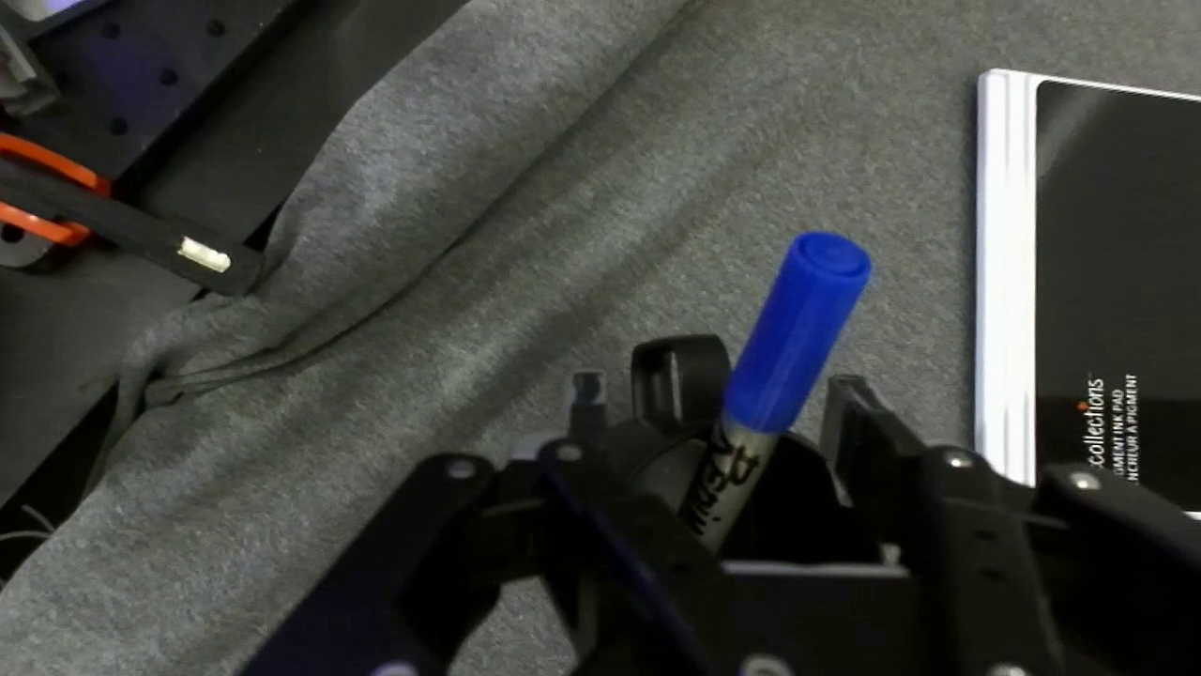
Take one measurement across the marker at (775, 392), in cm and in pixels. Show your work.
True size ≈ 1.7 cm
Edge pixels: (733, 371), (801, 406)
Size in the image = √((801 − 733)² + (406 − 371)²) = 76 px
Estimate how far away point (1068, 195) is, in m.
0.31
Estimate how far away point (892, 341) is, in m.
0.31
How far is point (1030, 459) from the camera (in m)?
0.29
